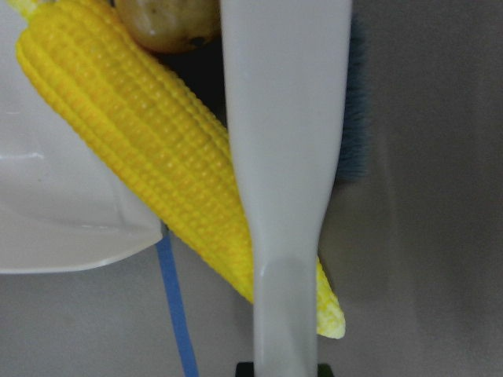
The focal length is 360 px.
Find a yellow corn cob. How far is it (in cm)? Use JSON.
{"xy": [141, 148], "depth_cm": 14.2}
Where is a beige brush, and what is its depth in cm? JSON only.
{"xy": [286, 117], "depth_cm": 11.8}
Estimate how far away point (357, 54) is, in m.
0.152
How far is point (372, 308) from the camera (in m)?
0.180
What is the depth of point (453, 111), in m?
0.147
